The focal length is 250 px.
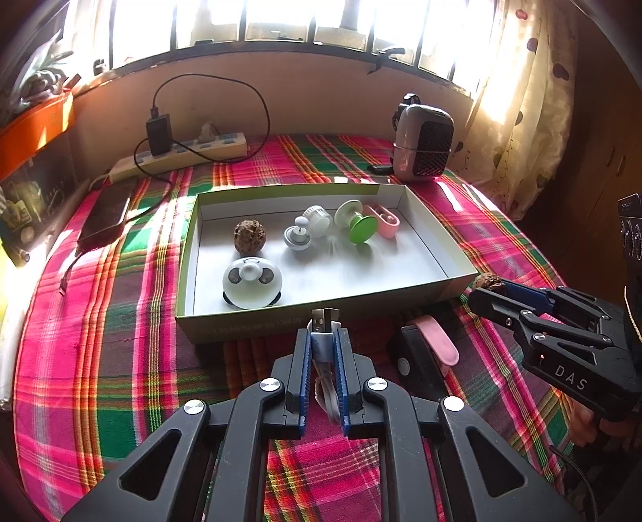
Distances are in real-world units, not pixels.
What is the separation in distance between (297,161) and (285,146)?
0.266ft

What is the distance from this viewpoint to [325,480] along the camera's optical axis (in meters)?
0.107

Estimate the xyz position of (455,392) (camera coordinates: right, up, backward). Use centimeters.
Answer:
(10.1, -9.1, -15.1)

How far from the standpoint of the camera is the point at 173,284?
186 mm

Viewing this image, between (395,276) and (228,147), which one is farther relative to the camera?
(228,147)

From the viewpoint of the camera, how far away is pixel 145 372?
5.24 inches

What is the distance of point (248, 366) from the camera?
0.152 m

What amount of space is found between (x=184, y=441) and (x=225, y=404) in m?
0.022

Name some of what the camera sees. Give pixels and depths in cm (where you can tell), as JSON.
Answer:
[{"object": "green-and-white spool", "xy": [357, 221], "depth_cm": 22.8}, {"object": "pink clip", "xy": [385, 219], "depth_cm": 26.5}, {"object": "clear ribbed white cap", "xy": [318, 217]}, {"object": "pale pink strip", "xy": [436, 341], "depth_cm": 15.5}, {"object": "white USB cable", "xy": [321, 343]}, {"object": "shallow green-edged cardboard tray", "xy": [334, 281], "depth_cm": 20.9}]

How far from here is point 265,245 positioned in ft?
0.742

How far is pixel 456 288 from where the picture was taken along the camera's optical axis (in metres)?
0.196

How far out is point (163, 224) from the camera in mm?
236

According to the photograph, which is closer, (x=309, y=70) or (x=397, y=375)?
(x=397, y=375)

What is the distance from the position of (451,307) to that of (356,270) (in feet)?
0.317

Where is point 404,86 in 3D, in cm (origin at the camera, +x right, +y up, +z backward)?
(20.6, 45.9, -45.7)

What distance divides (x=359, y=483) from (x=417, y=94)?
2.396ft

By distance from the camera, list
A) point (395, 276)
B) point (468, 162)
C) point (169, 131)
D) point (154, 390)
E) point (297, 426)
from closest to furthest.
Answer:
point (297, 426) < point (154, 390) < point (395, 276) < point (169, 131) < point (468, 162)

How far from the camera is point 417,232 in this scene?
270 mm
